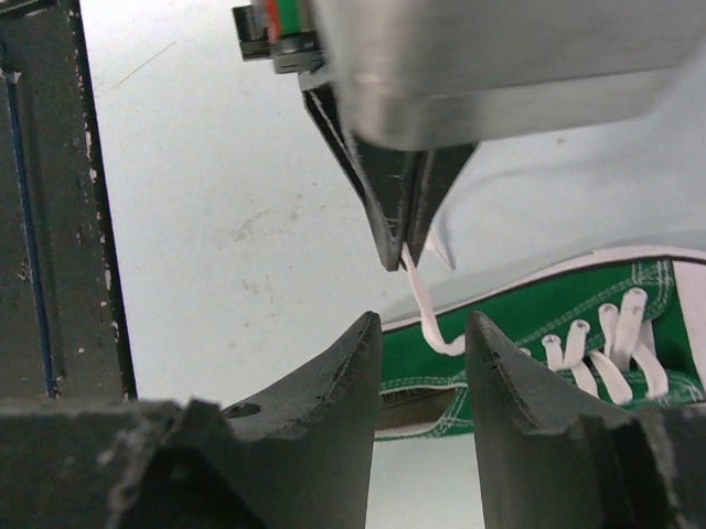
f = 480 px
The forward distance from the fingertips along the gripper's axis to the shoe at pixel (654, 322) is 2 inches.
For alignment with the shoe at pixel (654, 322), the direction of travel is right.
